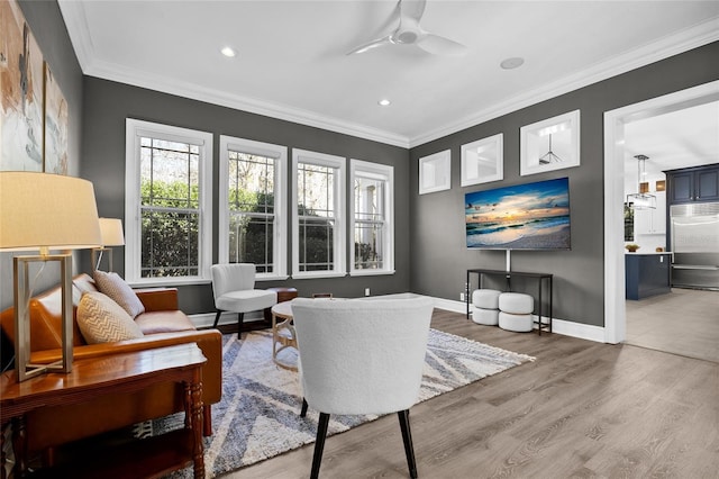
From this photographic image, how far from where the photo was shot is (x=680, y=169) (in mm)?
8273

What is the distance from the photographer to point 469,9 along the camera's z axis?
285 centimetres

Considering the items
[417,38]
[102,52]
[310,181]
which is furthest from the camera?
[310,181]

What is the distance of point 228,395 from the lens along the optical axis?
2441mm

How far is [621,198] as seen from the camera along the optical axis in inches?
146

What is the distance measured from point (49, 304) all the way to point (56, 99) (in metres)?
1.79

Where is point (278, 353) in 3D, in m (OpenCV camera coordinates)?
(-0.79, 1.11, 3.32)

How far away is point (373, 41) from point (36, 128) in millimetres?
2493

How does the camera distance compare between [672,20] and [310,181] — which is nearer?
[672,20]

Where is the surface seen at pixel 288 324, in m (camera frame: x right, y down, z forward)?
(-0.67, 0.79, 3.20)

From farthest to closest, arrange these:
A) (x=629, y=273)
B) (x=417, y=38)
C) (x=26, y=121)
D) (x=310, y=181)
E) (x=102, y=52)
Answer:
(x=629, y=273)
(x=310, y=181)
(x=102, y=52)
(x=417, y=38)
(x=26, y=121)

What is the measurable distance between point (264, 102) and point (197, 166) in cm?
127

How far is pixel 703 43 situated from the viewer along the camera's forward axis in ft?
10.3

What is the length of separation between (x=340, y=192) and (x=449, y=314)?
101 inches

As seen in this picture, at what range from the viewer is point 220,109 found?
452 centimetres

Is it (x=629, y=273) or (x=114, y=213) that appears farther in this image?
(x=629, y=273)

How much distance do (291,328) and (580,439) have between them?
232 centimetres

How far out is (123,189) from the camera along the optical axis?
3.91 metres

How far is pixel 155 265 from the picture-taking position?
13.7 feet

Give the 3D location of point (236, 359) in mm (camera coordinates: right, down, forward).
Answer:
(-1145, 1114, 3186)

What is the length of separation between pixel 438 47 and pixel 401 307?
249 centimetres

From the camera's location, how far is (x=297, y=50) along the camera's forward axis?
347cm
